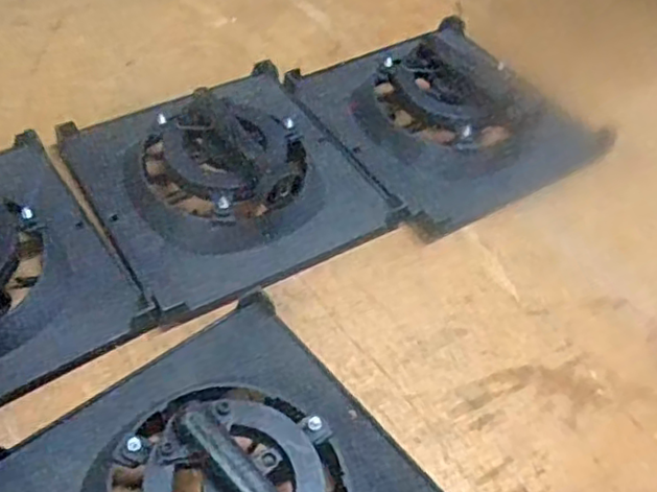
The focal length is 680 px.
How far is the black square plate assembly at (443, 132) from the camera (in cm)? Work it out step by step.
Opposite edges: (285, 83), (613, 138)
Physical size ≈ 40.4 cm
Apparent size = √((613 − 285)² + (138 − 83)²) = 333 px
Distance = focal length × physical size / apparent size = 680 × 40.4 / 333 = 82.5 cm
